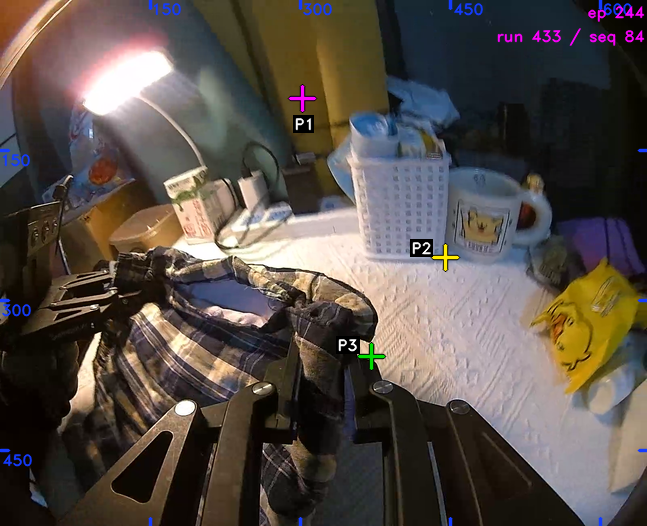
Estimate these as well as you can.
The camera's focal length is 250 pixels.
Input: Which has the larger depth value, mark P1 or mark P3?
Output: Mark P1 is deeper.
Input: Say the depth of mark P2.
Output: Roughly 0.254 m from the viewpoint.
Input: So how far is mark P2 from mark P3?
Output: I get 0.148 m.
